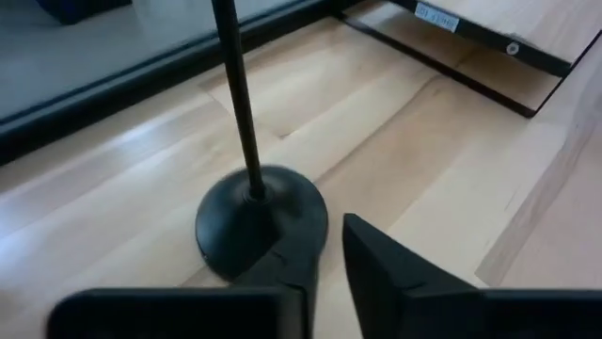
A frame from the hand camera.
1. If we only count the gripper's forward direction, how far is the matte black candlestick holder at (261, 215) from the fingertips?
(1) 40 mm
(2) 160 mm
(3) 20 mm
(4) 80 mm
(1) 40 mm
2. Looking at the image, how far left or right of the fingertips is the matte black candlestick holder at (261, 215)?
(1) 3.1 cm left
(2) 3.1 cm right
(1) 3.1 cm left
